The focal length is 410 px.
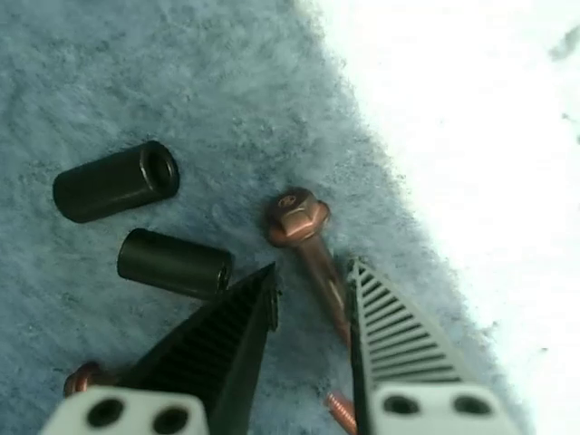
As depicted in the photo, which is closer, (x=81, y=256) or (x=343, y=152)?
(x=343, y=152)

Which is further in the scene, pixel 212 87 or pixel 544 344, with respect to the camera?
pixel 544 344

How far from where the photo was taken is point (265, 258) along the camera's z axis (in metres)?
0.14

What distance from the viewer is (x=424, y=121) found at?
0.373 feet

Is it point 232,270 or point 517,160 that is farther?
point 232,270

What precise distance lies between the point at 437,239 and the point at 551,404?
0.08 metres

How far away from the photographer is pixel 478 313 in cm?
13.9

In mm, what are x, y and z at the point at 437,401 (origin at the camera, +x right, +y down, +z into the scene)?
(26, 33, 73)

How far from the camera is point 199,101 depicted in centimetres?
11.9

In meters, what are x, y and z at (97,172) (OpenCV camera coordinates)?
(-0.056, -0.013, 0.120)

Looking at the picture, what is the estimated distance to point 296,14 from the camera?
0.348 feet

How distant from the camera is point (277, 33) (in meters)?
0.11

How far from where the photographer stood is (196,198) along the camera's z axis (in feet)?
0.44

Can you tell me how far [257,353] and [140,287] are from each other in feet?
0.20

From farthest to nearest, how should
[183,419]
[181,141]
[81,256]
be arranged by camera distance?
[81,256]
[181,141]
[183,419]

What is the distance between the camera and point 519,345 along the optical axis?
0.467 feet

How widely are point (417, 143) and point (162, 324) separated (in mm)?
115

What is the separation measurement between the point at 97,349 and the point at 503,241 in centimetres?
15.9

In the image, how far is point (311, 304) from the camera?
0.480ft

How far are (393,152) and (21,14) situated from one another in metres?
0.11

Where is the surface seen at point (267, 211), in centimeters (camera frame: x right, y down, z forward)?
(-0.7, -0.2, 12.9)

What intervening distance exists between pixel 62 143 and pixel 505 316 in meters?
0.16

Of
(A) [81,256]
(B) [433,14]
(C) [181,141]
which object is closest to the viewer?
(B) [433,14]
